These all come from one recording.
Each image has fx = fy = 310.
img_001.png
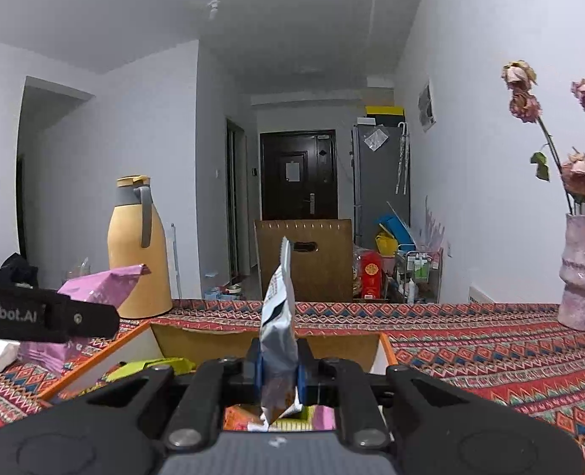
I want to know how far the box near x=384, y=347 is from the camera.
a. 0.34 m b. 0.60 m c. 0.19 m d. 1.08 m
a
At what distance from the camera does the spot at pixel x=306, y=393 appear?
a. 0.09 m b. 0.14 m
a
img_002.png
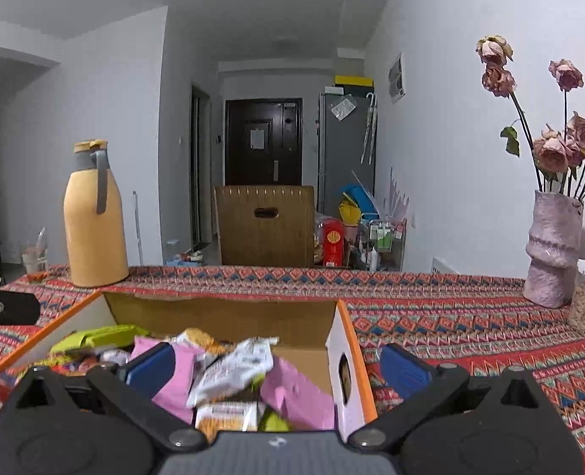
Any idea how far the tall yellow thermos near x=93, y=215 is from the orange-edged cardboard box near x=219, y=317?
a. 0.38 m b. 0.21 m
a
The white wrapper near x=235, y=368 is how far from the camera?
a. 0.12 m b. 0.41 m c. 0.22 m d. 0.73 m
c
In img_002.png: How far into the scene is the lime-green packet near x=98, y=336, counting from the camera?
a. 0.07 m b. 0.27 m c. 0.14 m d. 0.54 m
b
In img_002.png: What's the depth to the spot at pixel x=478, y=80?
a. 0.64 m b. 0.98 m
b
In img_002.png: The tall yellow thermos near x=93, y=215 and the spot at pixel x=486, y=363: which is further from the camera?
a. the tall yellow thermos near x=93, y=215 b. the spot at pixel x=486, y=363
a
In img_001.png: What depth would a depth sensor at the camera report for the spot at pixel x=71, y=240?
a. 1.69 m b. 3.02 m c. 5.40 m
b
